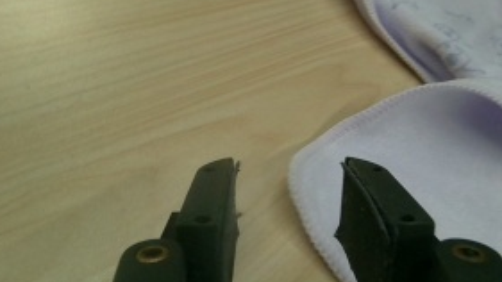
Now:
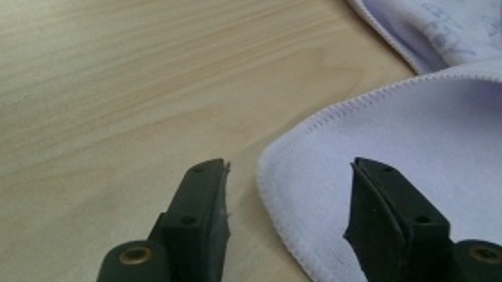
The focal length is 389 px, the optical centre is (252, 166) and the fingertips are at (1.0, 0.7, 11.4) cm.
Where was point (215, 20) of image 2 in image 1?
[243, 36]
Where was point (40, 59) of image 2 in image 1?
[88, 68]
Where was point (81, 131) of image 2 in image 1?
[126, 134]
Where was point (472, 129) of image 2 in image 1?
[483, 143]
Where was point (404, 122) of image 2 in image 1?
[416, 133]
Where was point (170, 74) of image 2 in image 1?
[204, 84]
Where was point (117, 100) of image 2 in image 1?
[157, 107]
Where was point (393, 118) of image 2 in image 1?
[405, 129]
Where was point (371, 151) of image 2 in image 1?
[388, 160]
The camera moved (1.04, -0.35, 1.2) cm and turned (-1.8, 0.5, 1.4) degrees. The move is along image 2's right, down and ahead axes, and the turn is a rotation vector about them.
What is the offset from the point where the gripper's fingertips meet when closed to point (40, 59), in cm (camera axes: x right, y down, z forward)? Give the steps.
Same point in image 1: (88, 68)
Lens distortion: small
With the camera's turn undone = (88, 68) rotated by (1.8, -0.5, -1.4) degrees = (80, 59)
Parallax in x = 80 - 40 = 40 px
Pixels from centre = 80 - 252 = -172 px
Depth = (focal length · move right - pixels from centre · move ahead) / parallax = (389 · 1.04 - (-172) · 1.2) / 40 = (404.56 - (-206.4)) / 40 = 610.96 / 40 = 15.3 cm
Right of the camera = (x - centre x) · depth / focal length = (40 - 252) · 15.3 / 389 = -8.3 cm
Down from the camera = (y - centre y) · depth / focal length = (59 - 166) · 15.3 / 389 = -4.2 cm
Offset = (right, down, depth) - fingertips = (-8.3, -4.2, 15.3) - (1.0, 0.7, 11.4) = (-9.3, -4.9, 3.9) cm
Would the fingertips close on that exact spot? no
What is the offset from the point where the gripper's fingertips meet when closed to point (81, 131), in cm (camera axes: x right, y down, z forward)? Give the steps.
Same point in image 1: (126, 134)
Lens distortion: small
With the camera's turn undone = (126, 134) rotated by (1.8, -0.5, -1.4) degrees = (121, 125)
Parallax in x = 121 - 81 = 40 px
Pixels from centre = 121 - 252 = -131 px
Depth = (focal length · move right - pixels from centre · move ahead) / parallax = (389 · 1.04 - (-131) · 1.2) / 40 = (404.56 - (-157.2)) / 40 = 561.76 / 40 = 14.0 cm
Right of the camera = (x - centre x) · depth / focal length = (81 - 252) · 14.0 / 389 = -6.2 cm
Down from the camera = (y - centre y) · depth / focal length = (131 - 166) · 14.0 / 389 = -1.3 cm
Offset = (right, down, depth) - fingertips = (-6.2, -1.3, 14.0) - (1.0, 0.7, 11.4) = (-7.2, -2.0, 2.6) cm
Would the fingertips close on that exact spot? no
